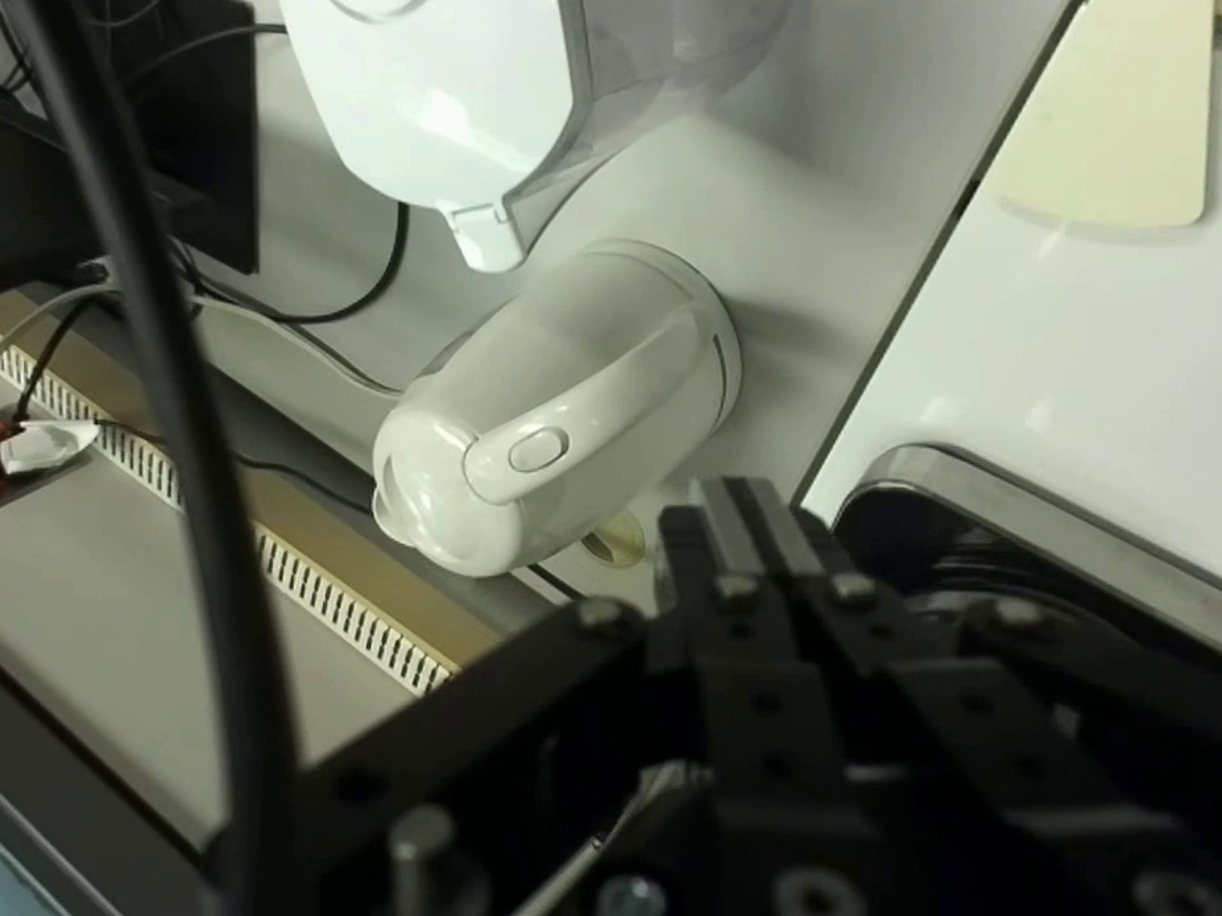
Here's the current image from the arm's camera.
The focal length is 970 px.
Looking at the picture, what's the actual width of the white kettle, in centimeters? No need to be exact. Reply in plain English.
Answer:
The physical width of the white kettle comes out to 14 centimetres.
